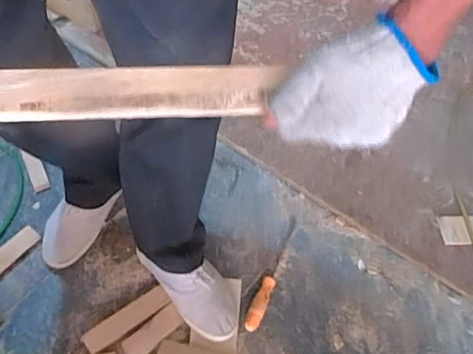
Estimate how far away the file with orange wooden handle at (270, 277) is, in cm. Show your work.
Edges: (294, 216), (247, 332)
True size ~ 24.0 cm
Apparent size = sqrt((294 - 247)**2 + (332 - 216)**2) = 125 px
Focal length ~ 470 px
Depth = focal length * true size / apparent size = 470 * 24.0 / 125 = 90.2 cm
